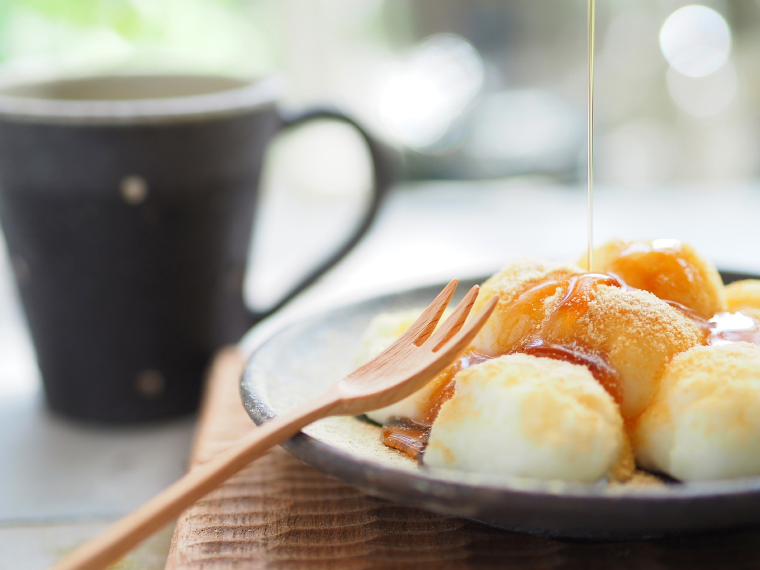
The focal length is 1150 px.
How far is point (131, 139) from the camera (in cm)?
26.3
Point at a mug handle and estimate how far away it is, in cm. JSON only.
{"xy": [364, 219], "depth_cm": 30.4}
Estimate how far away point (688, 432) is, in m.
0.183
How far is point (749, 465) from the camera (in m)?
0.178
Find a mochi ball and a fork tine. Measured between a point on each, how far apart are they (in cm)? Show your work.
Mochi ball: at (530, 422), depth: about 18.1 cm
Fork tine: at (428, 318), depth: about 21.5 cm
Offset in the image plane: about 2.1 cm
Depth offset = 21.5 - 18.1 = 3.4 cm
Distance = sqrt(offset in the image plane^2 + depth offset^2) = sqrt(2.1^2 + 3.4^2) = 4.0 cm
